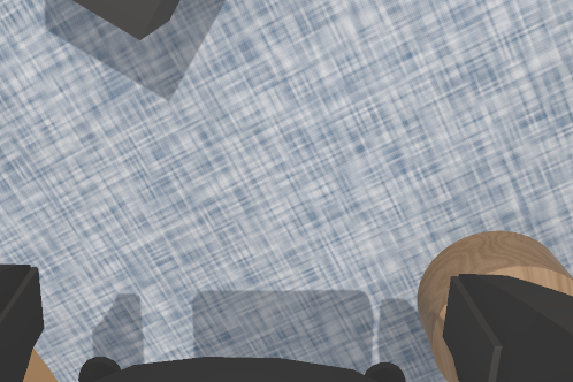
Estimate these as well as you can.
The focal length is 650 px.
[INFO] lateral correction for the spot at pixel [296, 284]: 2 cm to the right
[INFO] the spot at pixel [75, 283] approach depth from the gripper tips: 10 cm
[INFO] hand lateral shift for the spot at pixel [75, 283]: 7 cm to the left
